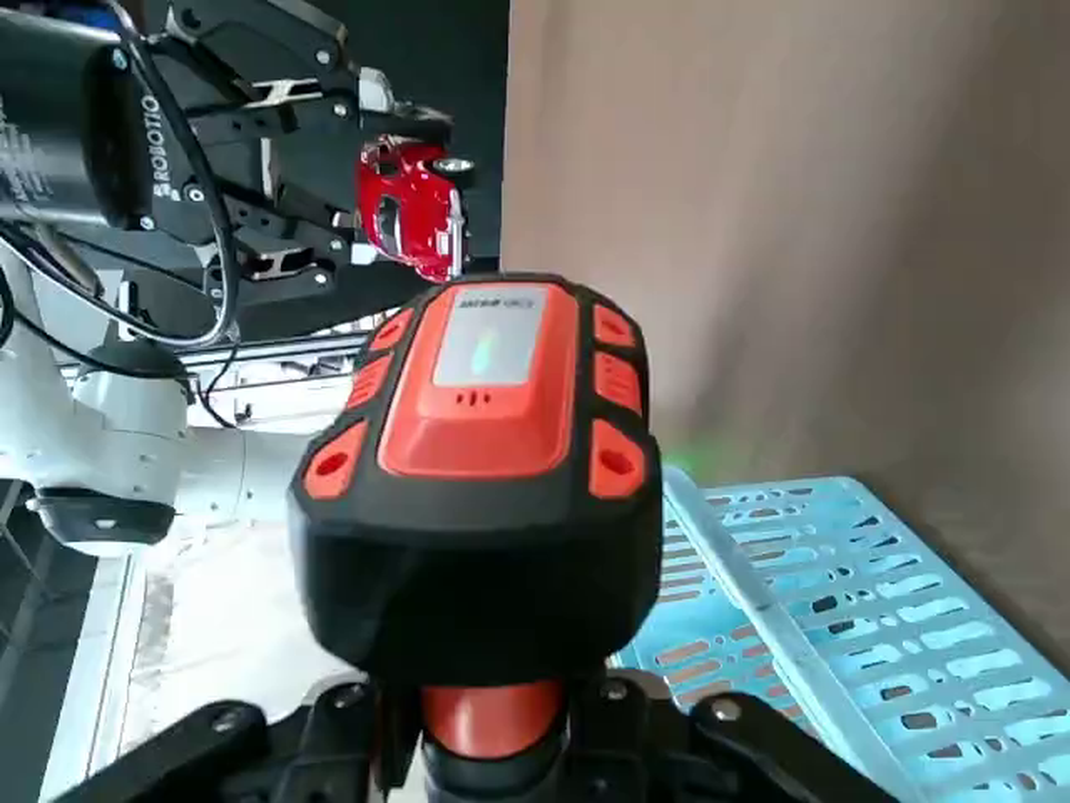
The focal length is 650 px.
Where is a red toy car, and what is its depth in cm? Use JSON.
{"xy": [410, 183], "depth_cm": 22.0}
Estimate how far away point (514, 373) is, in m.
0.13
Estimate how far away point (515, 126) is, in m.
1.28
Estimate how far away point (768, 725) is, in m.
0.10
